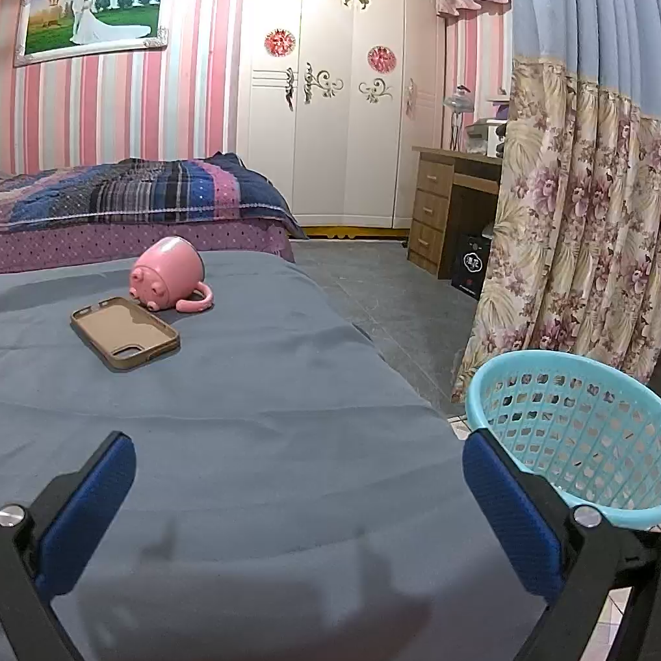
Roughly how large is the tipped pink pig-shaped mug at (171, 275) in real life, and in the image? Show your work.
Physical span ~ 8.7 cm
Edges: (171, 236), (171, 309)
Span in pixels = 309 - 236 = 73 px
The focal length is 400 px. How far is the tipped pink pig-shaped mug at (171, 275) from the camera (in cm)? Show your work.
Distance from the camera = focal length * physical span / span in pixels = 400 * 8.7 / 73 = 47.7 cm
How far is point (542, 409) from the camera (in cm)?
39.6
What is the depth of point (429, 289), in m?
2.041
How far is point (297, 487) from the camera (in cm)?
23.5
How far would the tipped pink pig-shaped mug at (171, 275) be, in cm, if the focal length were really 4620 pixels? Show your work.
Distance from the camera = focal length * physical span / span in pixels = 4620 * 8.7 / 73 = 550.6 cm
